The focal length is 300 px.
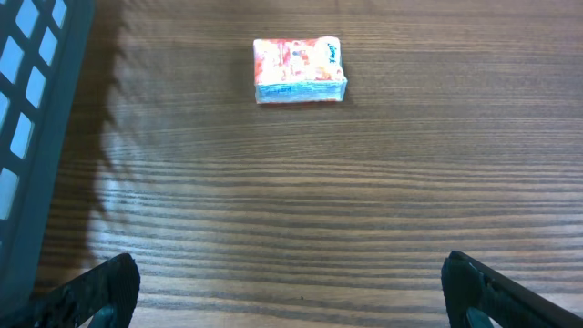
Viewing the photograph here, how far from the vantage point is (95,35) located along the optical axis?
0.933ft

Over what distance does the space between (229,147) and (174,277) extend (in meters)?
0.102

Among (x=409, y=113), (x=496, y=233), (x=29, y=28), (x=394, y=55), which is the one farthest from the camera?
(x=394, y=55)

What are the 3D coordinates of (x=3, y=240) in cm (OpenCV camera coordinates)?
(-16.0, 4.2, 16.2)

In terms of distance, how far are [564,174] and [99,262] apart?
35.7 centimetres

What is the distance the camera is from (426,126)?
0.830ft

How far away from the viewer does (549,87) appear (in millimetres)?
278

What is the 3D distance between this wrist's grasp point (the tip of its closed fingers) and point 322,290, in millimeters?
112

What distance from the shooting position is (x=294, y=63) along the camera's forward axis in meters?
0.237

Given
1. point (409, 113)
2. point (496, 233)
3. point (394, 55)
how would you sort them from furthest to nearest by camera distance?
1. point (394, 55)
2. point (409, 113)
3. point (496, 233)

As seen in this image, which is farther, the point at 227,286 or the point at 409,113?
the point at 409,113

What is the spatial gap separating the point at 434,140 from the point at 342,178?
87 mm

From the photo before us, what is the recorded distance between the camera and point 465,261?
0.278 ft

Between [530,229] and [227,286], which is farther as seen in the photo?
[530,229]

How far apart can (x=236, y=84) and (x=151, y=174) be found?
0.348 ft

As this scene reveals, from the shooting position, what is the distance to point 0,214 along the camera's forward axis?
0.161 m

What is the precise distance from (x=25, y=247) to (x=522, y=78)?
42.2 cm

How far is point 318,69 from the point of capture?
0.773ft

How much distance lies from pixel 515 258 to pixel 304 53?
0.218 m

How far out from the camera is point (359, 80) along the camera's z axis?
272 mm

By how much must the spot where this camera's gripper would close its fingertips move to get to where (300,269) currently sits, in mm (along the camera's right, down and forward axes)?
(6, 37, 104)

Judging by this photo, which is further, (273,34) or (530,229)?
(273,34)

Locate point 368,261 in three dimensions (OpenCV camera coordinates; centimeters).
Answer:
(5.2, 6.7, 20.3)

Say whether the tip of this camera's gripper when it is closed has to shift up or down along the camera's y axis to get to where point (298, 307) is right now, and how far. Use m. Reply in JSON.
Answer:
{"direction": "down", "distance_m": 0.058}

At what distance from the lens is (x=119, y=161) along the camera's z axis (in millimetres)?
227

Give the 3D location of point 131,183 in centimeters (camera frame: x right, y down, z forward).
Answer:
(-12.1, 1.4, 22.0)

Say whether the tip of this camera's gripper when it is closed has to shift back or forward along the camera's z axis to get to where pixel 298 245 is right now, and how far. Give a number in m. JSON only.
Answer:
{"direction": "forward", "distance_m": 0.111}
